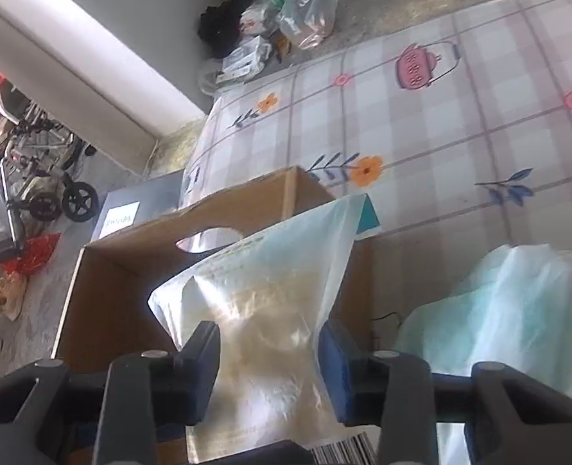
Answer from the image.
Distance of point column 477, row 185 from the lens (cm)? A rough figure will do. 41 centimeters
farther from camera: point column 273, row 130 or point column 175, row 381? Point column 273, row 130
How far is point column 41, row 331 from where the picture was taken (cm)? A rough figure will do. 199 centimeters
